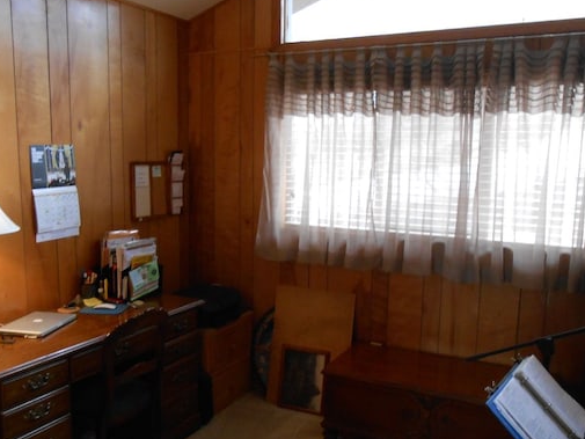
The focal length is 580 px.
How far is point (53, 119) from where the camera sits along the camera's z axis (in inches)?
111

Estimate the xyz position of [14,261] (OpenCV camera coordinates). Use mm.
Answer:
(-1304, 195, 2651)

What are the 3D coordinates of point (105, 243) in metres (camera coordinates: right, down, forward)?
(-0.99, 0.13, 3.03)

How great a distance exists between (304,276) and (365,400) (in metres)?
0.89

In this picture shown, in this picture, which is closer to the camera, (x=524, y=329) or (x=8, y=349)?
(x=8, y=349)

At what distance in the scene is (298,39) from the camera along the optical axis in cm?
344

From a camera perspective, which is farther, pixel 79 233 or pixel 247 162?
pixel 247 162

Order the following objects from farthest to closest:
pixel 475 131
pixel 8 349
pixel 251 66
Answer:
pixel 251 66 > pixel 475 131 > pixel 8 349

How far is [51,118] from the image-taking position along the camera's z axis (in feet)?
9.21

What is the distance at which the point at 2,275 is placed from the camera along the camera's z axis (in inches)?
102

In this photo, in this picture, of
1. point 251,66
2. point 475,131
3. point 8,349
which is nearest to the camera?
point 8,349

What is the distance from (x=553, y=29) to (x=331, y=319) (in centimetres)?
187

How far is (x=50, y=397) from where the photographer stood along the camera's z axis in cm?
222

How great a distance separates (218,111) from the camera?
3678 millimetres

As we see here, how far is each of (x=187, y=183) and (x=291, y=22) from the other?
1202 mm

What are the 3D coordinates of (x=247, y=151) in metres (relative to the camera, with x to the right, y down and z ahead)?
(-0.28, -0.43, 3.61)

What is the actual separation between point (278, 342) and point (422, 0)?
82.1 inches

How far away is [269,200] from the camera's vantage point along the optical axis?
344cm

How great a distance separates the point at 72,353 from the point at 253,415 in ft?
4.43

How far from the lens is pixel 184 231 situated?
3.81 metres

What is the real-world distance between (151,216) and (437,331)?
1.80 m

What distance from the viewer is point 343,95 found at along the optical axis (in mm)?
3197

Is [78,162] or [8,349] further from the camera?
[78,162]
